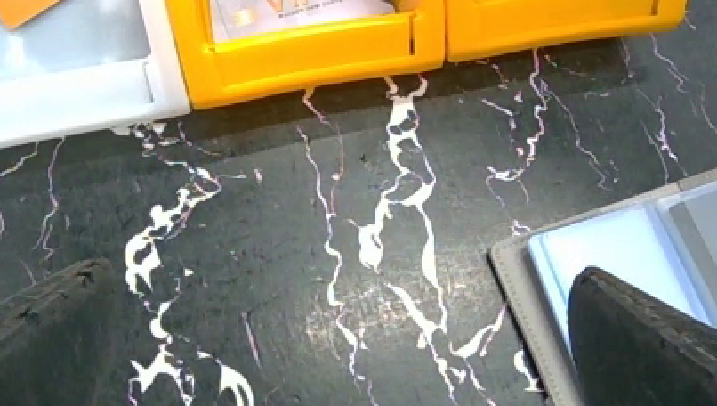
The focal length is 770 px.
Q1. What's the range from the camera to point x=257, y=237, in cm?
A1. 36.1 cm.

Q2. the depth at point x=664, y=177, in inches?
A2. Close to 14.9 in.

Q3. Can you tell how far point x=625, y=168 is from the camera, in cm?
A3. 38.0 cm.

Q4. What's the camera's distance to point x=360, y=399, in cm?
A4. That's 34.0 cm.

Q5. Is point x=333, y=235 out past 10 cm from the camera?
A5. Yes.

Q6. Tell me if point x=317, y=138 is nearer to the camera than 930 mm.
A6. Yes.

